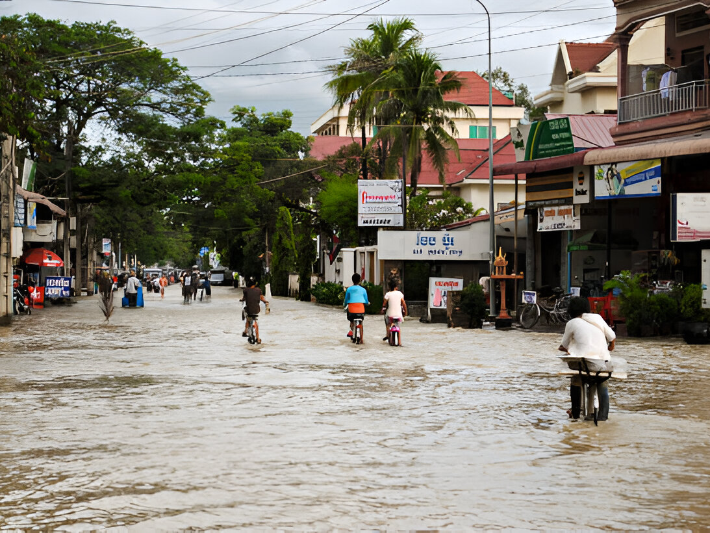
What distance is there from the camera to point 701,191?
90.2 ft

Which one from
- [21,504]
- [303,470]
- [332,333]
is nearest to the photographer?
[21,504]

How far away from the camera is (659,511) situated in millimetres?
6854

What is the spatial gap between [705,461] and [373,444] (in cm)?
311

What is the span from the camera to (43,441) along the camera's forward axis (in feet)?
31.4

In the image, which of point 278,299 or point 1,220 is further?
point 278,299

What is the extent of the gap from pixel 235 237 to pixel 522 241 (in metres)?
39.5

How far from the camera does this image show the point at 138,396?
13073mm

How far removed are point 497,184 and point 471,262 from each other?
56.6 feet

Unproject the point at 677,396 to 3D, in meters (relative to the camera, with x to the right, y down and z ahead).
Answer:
(4.51, 1.82, 13.41)

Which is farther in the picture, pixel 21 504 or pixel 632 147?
pixel 632 147

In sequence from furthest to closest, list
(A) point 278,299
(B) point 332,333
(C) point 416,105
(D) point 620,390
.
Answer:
(A) point 278,299, (C) point 416,105, (B) point 332,333, (D) point 620,390

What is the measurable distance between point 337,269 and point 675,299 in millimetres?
31062

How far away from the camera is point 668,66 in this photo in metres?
30.0

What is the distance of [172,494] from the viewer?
726 cm

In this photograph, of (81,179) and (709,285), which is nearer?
(709,285)

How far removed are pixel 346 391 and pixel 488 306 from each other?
20.5 m

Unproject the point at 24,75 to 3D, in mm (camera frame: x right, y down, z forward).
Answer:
(-6261, -3623, 18000)

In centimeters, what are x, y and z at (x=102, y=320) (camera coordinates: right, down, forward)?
(-869, 184, 3271)

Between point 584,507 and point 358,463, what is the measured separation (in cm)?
229

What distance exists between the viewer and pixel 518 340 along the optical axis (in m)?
24.0

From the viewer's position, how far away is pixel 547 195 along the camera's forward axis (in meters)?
31.7

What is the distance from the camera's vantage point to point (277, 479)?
7.84 m
